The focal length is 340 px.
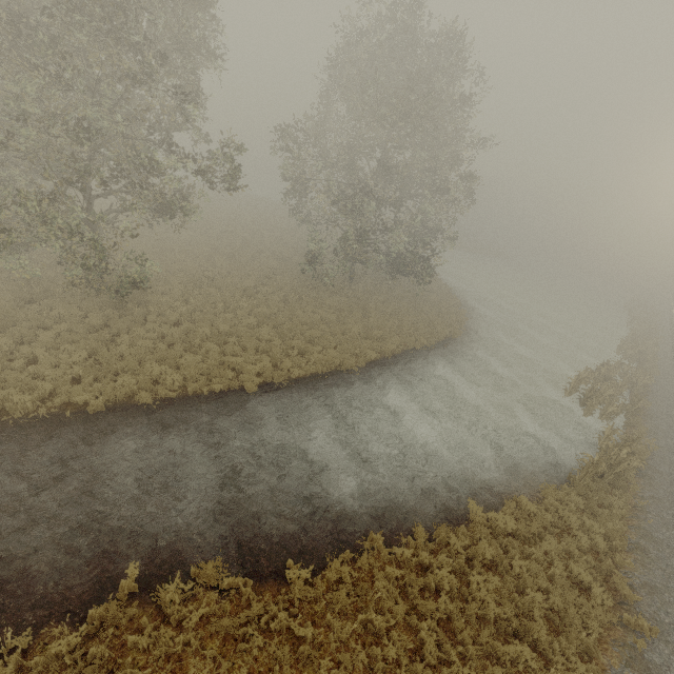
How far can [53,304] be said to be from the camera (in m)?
15.4

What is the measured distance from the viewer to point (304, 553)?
9008 millimetres

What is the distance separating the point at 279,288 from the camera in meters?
23.7

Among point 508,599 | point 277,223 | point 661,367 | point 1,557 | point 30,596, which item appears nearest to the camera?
point 30,596

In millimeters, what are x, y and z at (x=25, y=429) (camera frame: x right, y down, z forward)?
(-9386, 2779, 10164)

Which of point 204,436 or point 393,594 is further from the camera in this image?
point 204,436

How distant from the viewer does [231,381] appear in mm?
13719

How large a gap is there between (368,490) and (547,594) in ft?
18.6

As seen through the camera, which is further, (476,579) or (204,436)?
(204,436)

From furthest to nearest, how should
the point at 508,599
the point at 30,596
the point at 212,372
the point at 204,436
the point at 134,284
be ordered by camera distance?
the point at 134,284, the point at 212,372, the point at 204,436, the point at 508,599, the point at 30,596

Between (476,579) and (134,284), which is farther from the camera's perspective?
(134,284)

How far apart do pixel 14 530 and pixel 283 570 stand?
642cm

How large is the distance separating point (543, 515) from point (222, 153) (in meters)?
18.9

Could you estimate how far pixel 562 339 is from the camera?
30.4m

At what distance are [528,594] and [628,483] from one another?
8.66m

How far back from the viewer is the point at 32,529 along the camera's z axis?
26.3 feet

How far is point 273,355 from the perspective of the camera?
1627cm

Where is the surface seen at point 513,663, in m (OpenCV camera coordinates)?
(4.12, 7.64, 7.88)

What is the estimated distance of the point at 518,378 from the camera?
21406 millimetres

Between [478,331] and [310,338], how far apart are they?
1503 cm

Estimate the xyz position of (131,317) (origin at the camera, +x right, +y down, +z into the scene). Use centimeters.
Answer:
(-980, -93, 1605)

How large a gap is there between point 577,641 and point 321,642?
6.38m
